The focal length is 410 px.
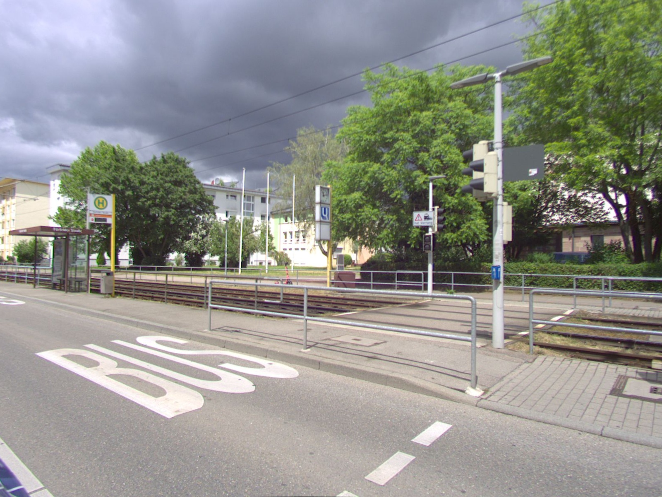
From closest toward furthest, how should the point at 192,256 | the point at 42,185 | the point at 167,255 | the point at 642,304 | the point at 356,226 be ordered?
the point at 642,304 < the point at 356,226 < the point at 192,256 < the point at 167,255 < the point at 42,185

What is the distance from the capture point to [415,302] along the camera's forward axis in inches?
553

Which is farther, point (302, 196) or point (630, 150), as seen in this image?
point (302, 196)

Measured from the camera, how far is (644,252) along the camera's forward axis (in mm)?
18165

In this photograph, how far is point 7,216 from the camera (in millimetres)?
70952

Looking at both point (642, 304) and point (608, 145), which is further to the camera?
point (608, 145)

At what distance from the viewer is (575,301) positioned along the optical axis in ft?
47.4

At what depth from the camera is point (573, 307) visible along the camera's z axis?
12.3m

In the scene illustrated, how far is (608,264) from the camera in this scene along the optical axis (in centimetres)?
1608

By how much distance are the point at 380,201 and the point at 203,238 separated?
25.4m

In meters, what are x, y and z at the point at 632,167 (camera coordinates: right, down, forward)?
(12.01, -3.14, 17.14)

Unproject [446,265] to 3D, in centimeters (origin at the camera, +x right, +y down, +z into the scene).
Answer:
(513, 74, 1879)

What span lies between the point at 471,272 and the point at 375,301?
511 centimetres

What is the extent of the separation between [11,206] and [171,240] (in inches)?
1887

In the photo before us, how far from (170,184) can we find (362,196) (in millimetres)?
26098

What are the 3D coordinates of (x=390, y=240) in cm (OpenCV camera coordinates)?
(258, -35, 1815)

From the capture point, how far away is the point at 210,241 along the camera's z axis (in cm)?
3978

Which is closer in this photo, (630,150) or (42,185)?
(630,150)

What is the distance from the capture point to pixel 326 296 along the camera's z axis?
1617 cm

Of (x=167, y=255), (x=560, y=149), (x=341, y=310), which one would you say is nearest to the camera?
(x=341, y=310)

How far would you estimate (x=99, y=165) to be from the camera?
40902 mm

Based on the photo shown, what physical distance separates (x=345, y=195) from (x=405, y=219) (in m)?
2.97

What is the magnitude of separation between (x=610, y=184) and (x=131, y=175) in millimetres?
36709
